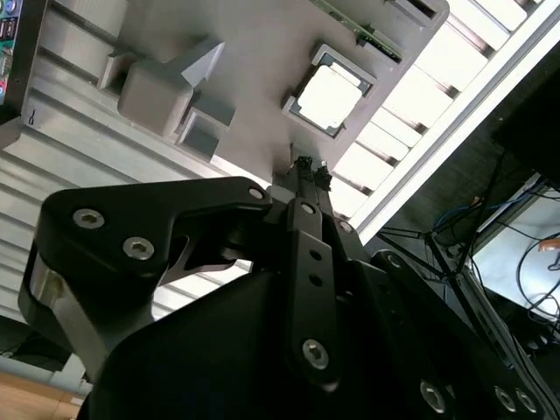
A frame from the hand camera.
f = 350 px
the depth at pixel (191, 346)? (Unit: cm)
About 6 centimeters.
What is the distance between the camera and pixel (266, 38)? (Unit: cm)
About 28 centimeters.
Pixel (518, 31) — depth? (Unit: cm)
About 28 centimeters.
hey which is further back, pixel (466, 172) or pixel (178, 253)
Pixel (466, 172).
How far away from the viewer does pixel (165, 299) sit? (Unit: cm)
About 45 centimeters.
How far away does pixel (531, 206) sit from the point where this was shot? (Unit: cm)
About 119 centimeters.
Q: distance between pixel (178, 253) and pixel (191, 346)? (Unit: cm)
About 4 centimeters.
